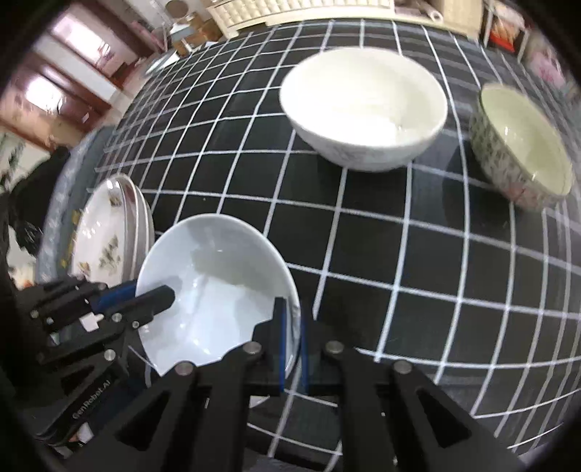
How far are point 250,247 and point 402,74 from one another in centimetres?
16.9

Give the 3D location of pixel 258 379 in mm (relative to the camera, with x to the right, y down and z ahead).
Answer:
(-11, 44, 64)

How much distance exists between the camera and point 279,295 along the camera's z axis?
12.4 centimetres

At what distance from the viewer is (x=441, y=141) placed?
142mm

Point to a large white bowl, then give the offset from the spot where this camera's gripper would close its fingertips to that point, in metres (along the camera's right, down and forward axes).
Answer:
(363, 105), offset (0.058, -0.153, 0.021)

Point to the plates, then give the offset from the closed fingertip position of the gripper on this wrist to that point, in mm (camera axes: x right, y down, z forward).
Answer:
(105, 236), offset (-236, -49, 78)

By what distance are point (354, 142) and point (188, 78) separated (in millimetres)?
366

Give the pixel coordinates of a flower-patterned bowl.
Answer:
[523,145]

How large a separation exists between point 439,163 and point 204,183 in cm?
21.2

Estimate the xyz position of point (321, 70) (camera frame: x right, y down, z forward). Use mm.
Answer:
(23, -136, 131)

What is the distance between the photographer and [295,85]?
12.8 centimetres

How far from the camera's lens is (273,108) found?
7.75 inches

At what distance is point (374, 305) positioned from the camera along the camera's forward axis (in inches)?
5.42

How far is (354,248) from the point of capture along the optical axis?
0.488 ft

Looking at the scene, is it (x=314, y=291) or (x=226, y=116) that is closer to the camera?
(x=314, y=291)

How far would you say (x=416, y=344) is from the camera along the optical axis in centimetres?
12.3

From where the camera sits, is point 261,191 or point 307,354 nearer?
point 307,354

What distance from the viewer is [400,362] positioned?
0.208ft

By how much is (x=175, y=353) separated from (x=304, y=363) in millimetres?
101

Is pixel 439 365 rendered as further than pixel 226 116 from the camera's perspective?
No
